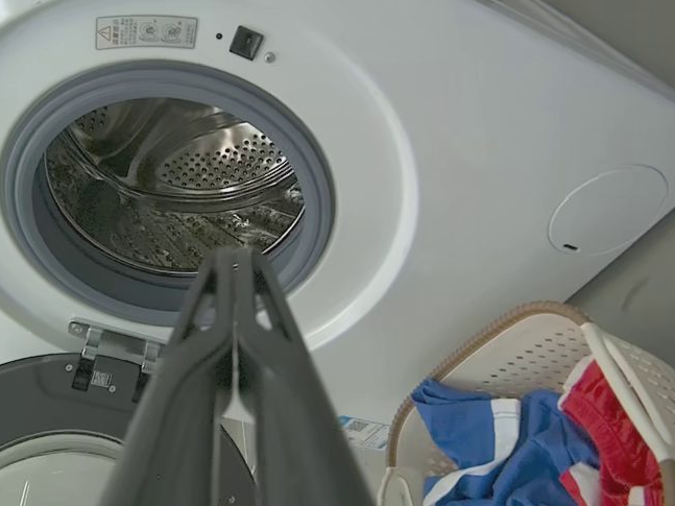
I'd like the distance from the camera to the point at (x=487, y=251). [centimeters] The depth is 57.4 cm.
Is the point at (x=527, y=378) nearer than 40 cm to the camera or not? Nope
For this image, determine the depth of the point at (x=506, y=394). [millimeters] The depth is 631 mm.
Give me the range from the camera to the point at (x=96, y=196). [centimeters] Somewhere near 79.2 cm.
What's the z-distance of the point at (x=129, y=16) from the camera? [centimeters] Estimated at 36.7 cm.
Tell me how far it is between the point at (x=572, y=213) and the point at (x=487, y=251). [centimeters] Around 8.4 cm.
